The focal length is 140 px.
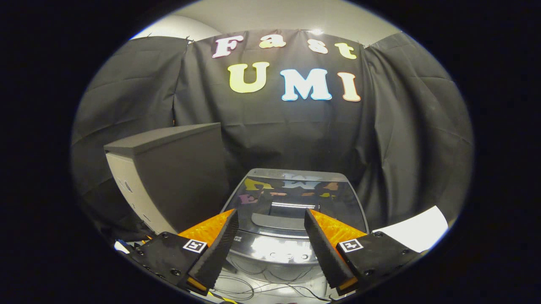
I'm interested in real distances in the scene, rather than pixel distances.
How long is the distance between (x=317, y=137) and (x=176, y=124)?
108.9cm

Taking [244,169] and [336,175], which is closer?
[336,175]

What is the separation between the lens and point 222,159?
0.47 m

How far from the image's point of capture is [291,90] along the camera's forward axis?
85.6 cm

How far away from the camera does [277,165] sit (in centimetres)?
99.2

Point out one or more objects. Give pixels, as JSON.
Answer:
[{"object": "dark glossy glass lid", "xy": [295, 202]}, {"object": "recessed grey handle", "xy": [277, 220]}]

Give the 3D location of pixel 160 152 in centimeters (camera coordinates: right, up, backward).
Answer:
(-22.0, 1.3, -20.0)

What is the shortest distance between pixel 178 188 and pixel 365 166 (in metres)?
1.15

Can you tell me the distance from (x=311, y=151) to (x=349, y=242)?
91.9 centimetres

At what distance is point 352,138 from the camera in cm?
91.4

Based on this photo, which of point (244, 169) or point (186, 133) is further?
point (244, 169)

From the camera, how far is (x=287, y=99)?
87.6 centimetres

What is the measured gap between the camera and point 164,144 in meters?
0.21

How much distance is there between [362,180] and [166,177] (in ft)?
3.88

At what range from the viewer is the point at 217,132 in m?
0.41

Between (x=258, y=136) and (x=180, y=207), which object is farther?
(x=258, y=136)

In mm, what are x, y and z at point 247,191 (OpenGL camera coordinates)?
(-85, -120, -420)

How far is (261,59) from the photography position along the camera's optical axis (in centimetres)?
80.2
